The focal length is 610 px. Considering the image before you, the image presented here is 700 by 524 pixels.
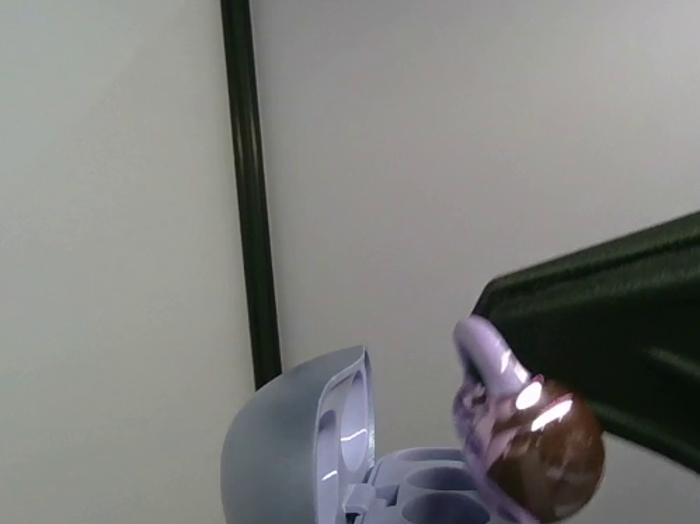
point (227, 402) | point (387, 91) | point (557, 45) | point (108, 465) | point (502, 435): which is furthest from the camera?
point (227, 402)

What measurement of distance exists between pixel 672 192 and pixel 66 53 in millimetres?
664

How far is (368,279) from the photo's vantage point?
82.7 cm

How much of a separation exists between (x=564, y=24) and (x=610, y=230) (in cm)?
23.8

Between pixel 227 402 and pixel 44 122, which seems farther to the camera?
pixel 227 402

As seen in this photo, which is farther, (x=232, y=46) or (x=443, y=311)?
(x=232, y=46)

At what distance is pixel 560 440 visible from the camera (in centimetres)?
7.3

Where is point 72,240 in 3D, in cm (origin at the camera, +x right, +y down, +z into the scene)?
(-28.9, -2.3, 69.5)

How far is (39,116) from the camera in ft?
2.201

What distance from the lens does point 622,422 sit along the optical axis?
82mm

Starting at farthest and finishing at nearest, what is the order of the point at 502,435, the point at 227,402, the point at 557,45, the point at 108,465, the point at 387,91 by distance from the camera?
the point at 227,402 > the point at 387,91 > the point at 108,465 > the point at 557,45 > the point at 502,435

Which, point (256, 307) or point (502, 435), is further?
point (256, 307)

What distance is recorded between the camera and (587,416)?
0.248 ft

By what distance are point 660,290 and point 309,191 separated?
0.802m

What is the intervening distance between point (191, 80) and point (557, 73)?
479 millimetres

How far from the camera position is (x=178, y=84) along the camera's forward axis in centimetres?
82.8

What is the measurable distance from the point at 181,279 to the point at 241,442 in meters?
0.751

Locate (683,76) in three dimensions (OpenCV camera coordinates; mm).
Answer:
(348, -195, 589)

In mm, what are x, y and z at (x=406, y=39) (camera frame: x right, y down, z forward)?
(72, -281, 766)

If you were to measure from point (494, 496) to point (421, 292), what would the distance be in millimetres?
711

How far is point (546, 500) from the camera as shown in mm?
73

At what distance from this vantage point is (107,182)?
0.732m

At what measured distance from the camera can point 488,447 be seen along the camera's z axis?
0.247 ft
